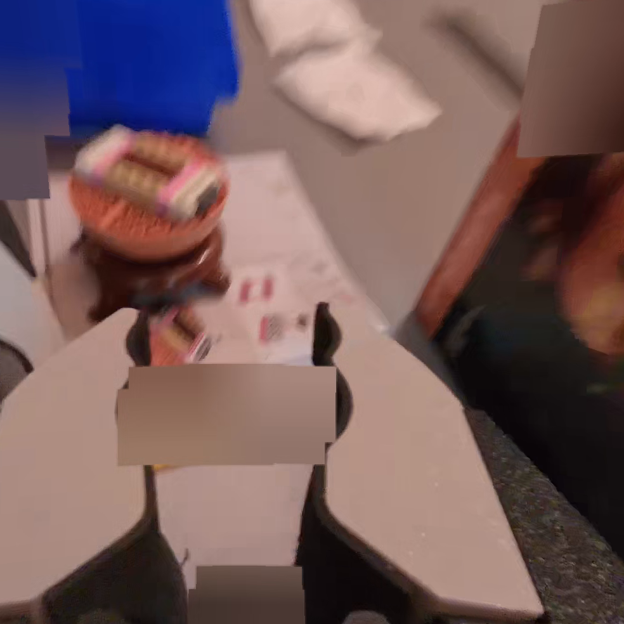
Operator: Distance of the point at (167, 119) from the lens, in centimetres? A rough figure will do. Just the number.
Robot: 36
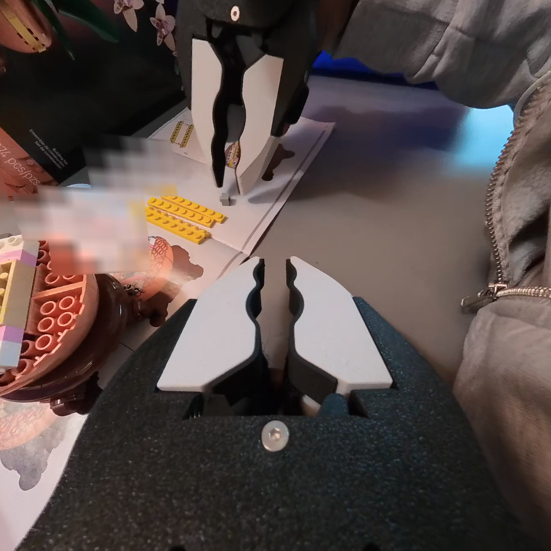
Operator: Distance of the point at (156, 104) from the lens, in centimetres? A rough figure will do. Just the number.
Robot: 27
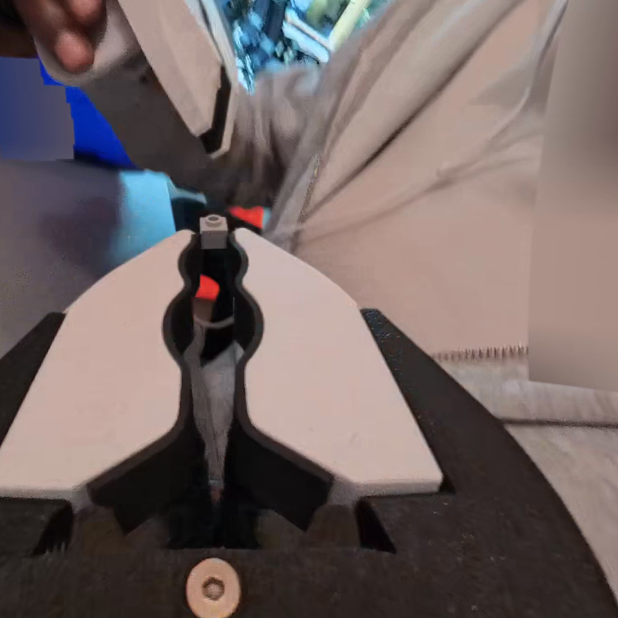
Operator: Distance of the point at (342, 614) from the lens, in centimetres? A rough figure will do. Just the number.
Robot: 5
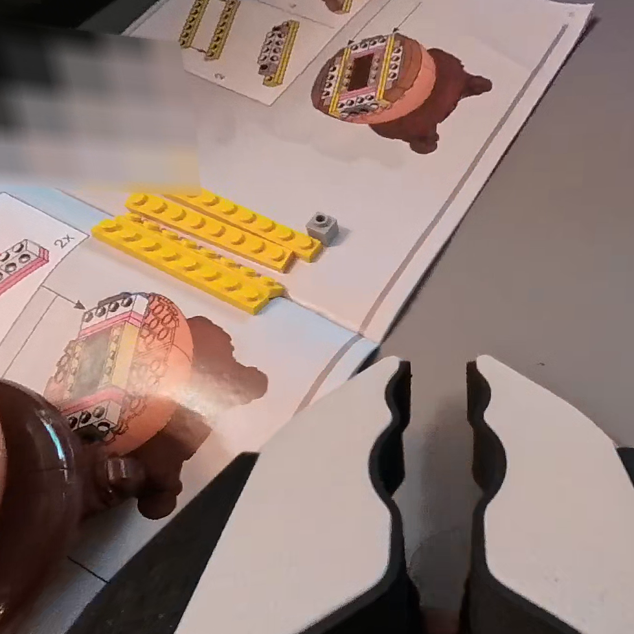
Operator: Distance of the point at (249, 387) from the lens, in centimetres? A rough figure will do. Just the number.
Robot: 17
